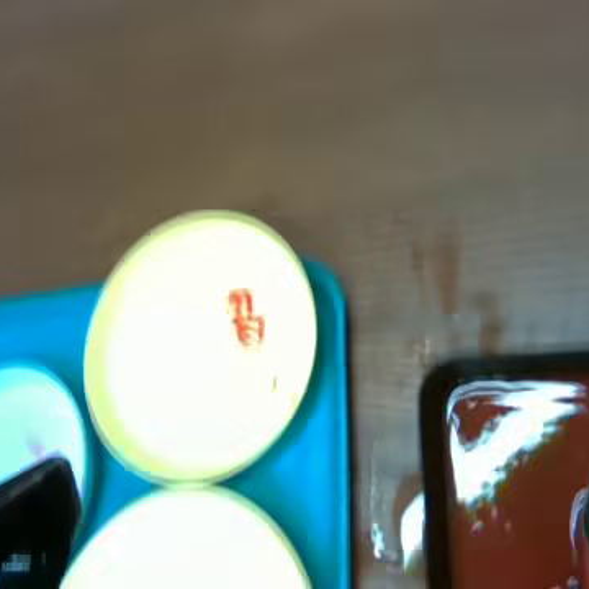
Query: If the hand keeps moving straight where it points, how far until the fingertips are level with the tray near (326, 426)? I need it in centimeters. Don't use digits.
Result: twenty centimetres
